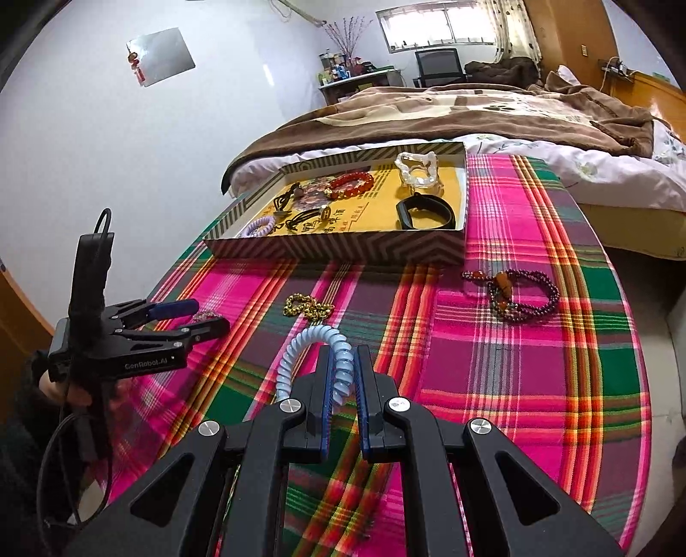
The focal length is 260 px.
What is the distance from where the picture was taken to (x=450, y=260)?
20.0cm

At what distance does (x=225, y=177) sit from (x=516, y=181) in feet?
3.284

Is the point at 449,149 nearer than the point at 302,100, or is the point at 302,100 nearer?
the point at 449,149

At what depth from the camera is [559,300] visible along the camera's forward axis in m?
0.145

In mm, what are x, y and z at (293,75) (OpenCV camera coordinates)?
(-427, -1911, 1782)

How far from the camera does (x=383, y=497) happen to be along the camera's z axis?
10.4 cm

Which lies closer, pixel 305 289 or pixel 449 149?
pixel 305 289

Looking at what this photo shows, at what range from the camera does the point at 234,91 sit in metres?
1.354

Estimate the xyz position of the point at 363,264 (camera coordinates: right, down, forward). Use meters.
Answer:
(0.020, -0.021, 0.239)

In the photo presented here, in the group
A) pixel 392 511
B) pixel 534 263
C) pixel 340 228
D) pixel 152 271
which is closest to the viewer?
pixel 392 511

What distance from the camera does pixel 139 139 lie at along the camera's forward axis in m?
0.920

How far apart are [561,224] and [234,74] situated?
6.819ft

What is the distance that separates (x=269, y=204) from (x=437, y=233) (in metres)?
0.322

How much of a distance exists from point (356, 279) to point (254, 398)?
0.420 ft

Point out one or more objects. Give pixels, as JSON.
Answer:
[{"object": "dark office chair", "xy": [441, 64]}, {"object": "blue coil tie", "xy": [338, 364]}, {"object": "shiny sheet", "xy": [160, 56]}]

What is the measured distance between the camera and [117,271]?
971 mm

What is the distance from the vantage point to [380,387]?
0.295ft

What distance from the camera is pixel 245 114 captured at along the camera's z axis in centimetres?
149.6
